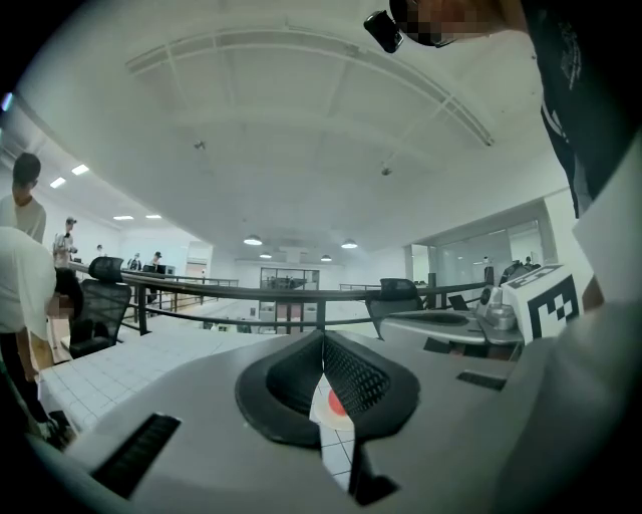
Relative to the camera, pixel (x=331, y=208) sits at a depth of 15 ft.
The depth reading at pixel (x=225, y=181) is 11 ft.
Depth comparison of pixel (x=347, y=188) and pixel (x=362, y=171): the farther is pixel (x=347, y=188).
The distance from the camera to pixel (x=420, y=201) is 11 ft.
